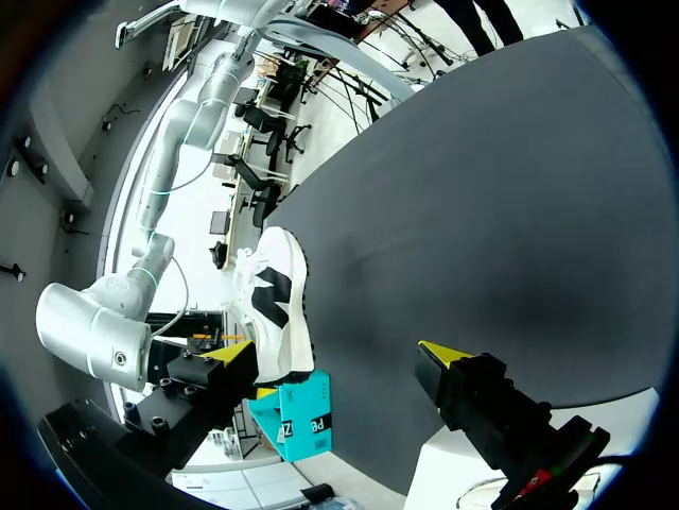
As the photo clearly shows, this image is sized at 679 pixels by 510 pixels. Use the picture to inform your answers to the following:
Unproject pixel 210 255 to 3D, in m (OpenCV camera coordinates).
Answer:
(-1.841, -0.072, 2.885)

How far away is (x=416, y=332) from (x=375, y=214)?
279 millimetres

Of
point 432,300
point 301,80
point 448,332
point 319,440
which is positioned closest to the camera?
point 448,332

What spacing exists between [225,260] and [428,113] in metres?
2.866

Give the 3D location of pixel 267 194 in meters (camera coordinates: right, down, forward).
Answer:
(-0.794, -0.747, 2.398)

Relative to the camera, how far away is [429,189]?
395mm

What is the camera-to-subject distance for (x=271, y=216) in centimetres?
114.9

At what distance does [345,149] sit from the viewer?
0.648 meters

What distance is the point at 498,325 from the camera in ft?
0.865

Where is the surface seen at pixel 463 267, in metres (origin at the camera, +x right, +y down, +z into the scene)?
(0.207, 0.011, 0.328)

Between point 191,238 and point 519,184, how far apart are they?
347.2 centimetres

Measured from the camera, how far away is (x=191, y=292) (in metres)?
2.643

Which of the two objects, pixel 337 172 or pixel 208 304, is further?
pixel 208 304

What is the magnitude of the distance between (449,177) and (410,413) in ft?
1.525

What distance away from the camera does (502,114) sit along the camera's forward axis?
0.255 meters

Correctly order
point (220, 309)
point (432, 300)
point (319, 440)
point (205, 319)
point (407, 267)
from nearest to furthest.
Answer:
point (432, 300) < point (407, 267) < point (319, 440) < point (205, 319) < point (220, 309)

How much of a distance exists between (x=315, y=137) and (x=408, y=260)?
2756 millimetres

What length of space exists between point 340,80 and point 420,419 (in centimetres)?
161.1

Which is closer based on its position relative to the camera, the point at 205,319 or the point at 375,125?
the point at 375,125

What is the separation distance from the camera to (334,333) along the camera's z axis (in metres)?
0.592

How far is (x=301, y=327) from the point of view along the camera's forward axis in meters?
0.325

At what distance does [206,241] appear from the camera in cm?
287.4

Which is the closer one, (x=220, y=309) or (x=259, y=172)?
(x=220, y=309)
